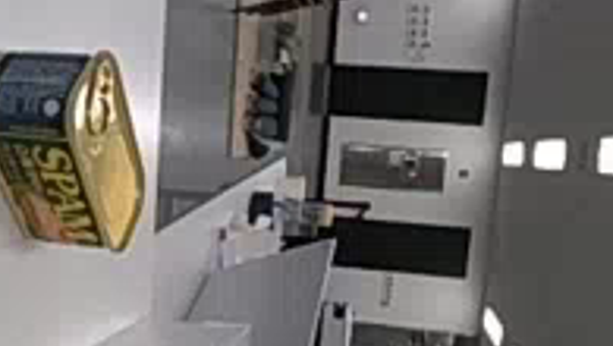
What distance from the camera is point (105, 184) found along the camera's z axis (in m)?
0.322

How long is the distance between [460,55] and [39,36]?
8.793 meters

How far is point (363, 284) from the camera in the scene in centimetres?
945.8

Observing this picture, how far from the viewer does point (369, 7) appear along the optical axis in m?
8.991

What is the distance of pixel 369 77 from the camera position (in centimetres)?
906.2

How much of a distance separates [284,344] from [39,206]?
0.609 metres

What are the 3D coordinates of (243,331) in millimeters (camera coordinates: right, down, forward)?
(-48, 121, 506)

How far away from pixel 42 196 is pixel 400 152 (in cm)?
893.8

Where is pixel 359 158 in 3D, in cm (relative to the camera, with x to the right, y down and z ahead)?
(70.3, -17.2, 926.2)

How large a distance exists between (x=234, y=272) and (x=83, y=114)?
2.952 feet

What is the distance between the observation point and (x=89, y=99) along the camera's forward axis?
0.299 metres

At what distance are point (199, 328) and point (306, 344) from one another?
39.0 cm

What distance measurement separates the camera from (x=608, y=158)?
5.337 meters

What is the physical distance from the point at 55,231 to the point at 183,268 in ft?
2.382

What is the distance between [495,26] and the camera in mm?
8684

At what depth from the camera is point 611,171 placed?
204.89 inches

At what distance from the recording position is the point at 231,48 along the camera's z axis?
4.283 metres

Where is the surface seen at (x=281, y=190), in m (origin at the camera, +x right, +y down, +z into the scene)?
(-0.067, 0.047, 1.755)
